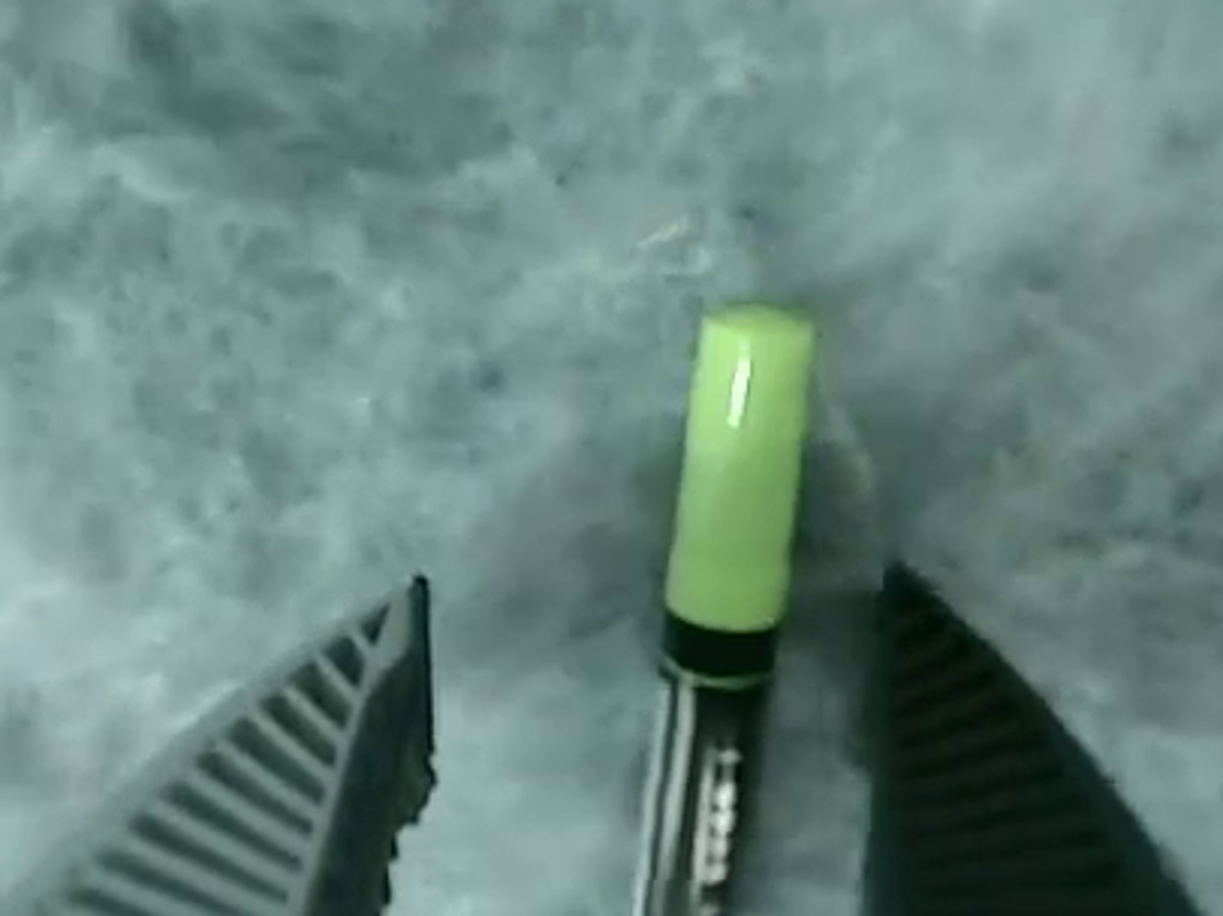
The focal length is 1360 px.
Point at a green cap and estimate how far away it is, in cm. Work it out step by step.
Position in the image: (742, 477)
Endpoints: (722, 629), (761, 306)
Size in pixels = √((761 − 722)² + (629 − 306)²) = 325 px
Physical size ≈ 2.9 cm
Distance = focal length × physical size ÷ size in pixels = 1360 × 2.9 ÷ 325 = 12.1 cm
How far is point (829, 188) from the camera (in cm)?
11.5
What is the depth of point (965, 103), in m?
0.112
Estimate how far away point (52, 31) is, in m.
0.117
